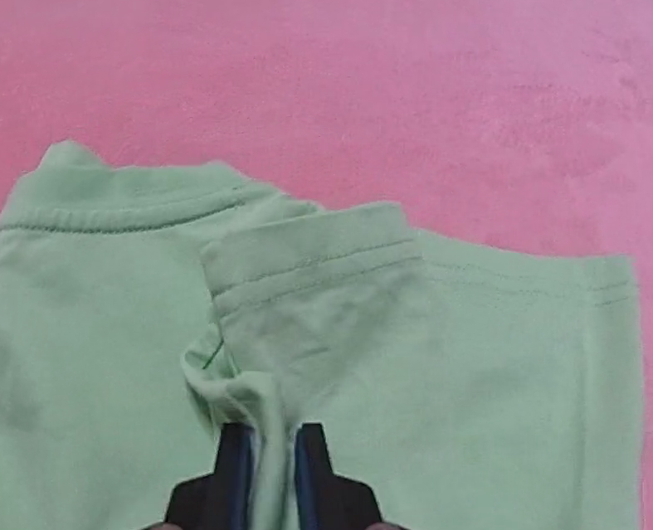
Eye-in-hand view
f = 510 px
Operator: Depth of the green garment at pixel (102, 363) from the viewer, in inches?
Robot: 5.2 in.
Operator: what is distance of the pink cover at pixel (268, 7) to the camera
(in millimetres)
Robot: 301 mm.
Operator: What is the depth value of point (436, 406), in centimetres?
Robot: 13.7 cm.
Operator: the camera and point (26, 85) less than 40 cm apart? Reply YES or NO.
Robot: YES.
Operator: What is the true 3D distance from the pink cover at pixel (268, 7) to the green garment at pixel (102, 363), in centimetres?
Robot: 26.1 cm.
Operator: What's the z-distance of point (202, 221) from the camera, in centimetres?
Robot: 15.8 cm.
